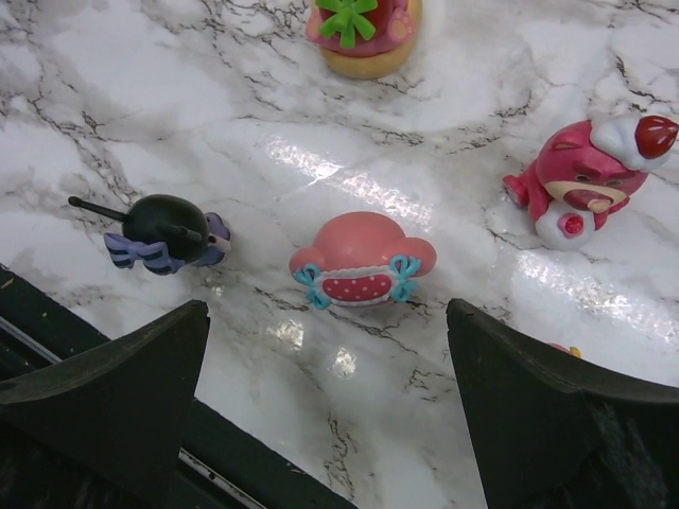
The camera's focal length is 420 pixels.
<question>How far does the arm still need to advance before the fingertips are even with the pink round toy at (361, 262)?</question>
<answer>15 millimeters.</answer>
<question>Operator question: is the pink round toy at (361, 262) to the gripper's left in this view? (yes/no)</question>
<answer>No.</answer>
